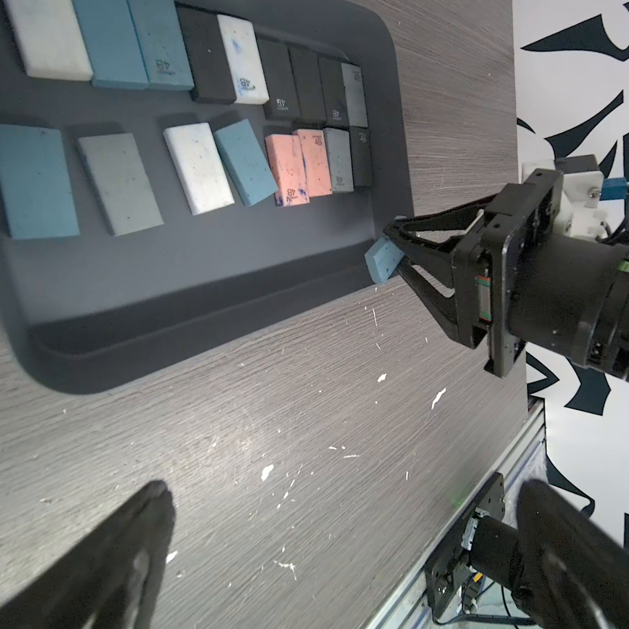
sideways offset of the pink eraser at (283, 144) from fingertips: left by 37 mm
tool tip to the pink eraser at (283, 144) along axis: 204 mm
the blue eraser at (29, 160) relative offset (hand frame): left by 139 mm / up by 67 mm / forward by 109 mm
Image up/down needed from the gripper axis for the pink eraser at (283, 144): up
